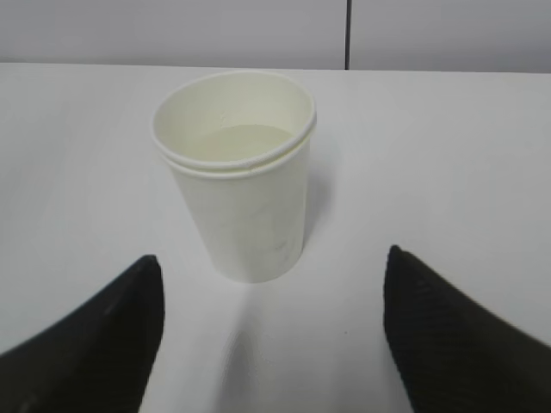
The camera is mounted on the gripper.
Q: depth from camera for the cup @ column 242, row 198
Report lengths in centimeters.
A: 16.6
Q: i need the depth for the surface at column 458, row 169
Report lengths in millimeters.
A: 278
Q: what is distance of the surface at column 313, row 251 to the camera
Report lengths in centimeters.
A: 23.6
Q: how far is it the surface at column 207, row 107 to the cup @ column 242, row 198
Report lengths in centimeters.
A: 6.1
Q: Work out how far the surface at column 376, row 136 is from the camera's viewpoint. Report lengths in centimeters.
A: 31.1
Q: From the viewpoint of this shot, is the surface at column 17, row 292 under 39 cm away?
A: yes
